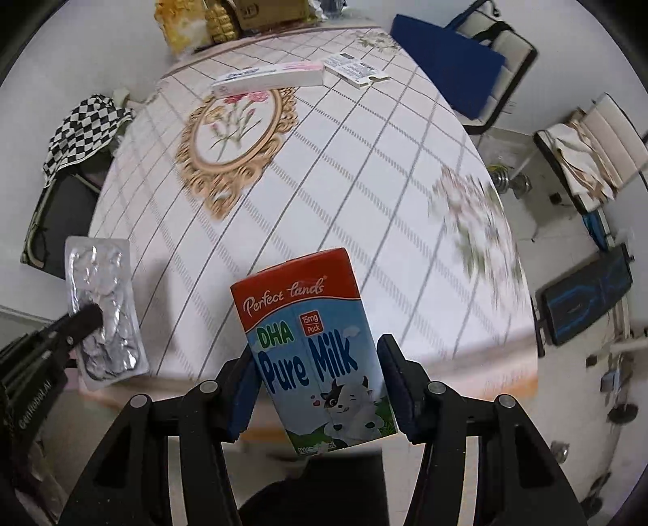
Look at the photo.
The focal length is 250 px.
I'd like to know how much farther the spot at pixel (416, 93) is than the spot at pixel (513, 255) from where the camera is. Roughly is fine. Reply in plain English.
Estimated 8 centimeters.
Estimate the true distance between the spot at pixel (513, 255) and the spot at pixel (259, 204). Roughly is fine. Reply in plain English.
Around 31 centimeters, point to point.
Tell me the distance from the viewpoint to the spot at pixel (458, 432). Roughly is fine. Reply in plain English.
It's 5 centimeters away.
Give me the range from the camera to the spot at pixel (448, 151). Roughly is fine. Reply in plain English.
Close to 27 centimeters.
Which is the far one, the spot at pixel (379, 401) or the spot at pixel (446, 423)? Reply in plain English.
The spot at pixel (379, 401) is the farther one.
